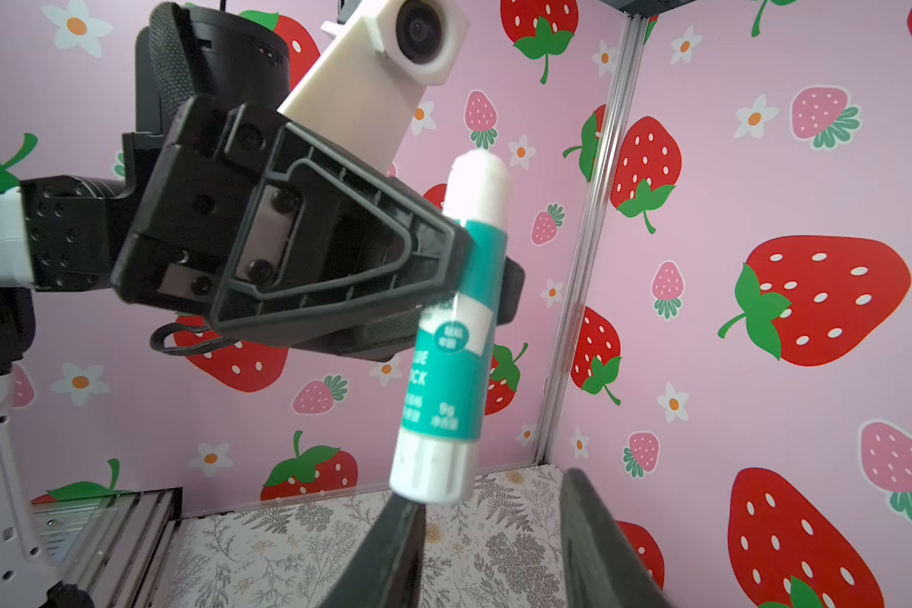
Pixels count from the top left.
What movement along the gripper's own three axes takes its tips to the glue stick located at (452, 356)? (Unit: cm) Answer: 1.0 left; 2.9 up; 1.4 forward
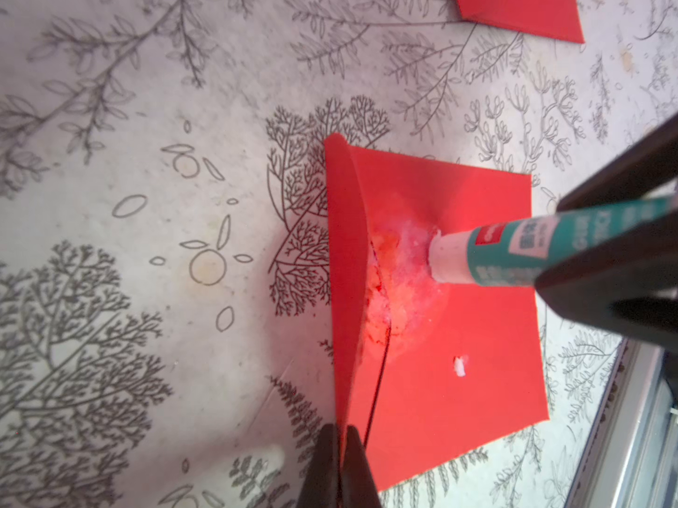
What movement along the gripper's own three axes takes its tips to the red envelope located at (410, 324)? (Unit: cm) Answer: 2.2 right; 2.0 up; 2.5 forward
